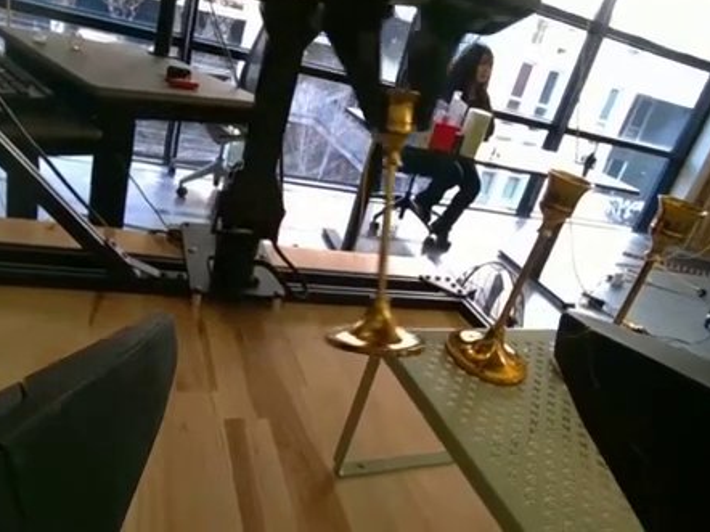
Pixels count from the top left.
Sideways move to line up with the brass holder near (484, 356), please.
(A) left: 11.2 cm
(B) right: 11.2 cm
B
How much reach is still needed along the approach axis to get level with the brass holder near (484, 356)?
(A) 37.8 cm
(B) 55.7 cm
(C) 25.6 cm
C
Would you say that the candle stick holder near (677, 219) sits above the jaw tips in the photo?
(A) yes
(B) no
A
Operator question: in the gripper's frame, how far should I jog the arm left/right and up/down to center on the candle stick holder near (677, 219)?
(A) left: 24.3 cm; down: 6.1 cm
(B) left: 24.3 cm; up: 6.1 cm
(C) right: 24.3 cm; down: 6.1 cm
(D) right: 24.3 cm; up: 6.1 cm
C
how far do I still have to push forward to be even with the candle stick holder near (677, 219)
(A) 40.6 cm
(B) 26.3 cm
B
